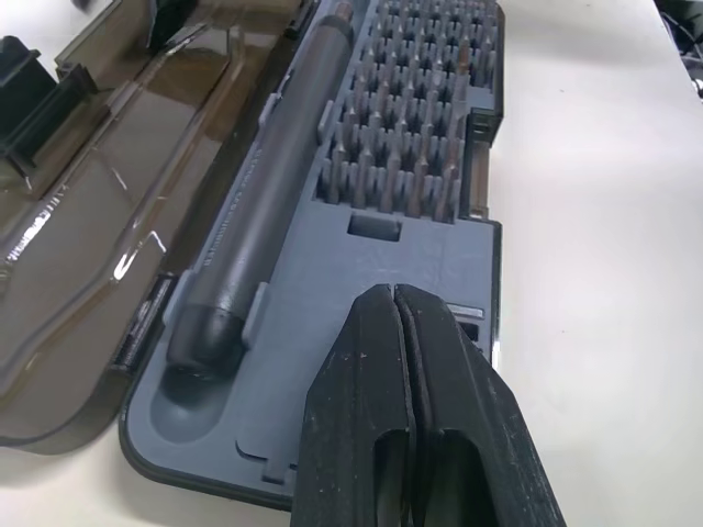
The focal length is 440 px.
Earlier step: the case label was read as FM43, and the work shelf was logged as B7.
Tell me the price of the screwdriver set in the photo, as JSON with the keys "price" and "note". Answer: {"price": null, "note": "The photo can't show what the set cost."}
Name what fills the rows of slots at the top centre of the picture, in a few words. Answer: Small screwdriver bits
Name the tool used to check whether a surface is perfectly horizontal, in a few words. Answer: A spirit level
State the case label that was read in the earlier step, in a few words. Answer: FM43
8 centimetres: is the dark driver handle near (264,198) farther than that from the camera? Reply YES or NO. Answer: YES
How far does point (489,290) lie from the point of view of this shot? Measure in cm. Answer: 10.9 centimetres
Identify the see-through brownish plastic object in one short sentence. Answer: It is the open lid of the tool case.
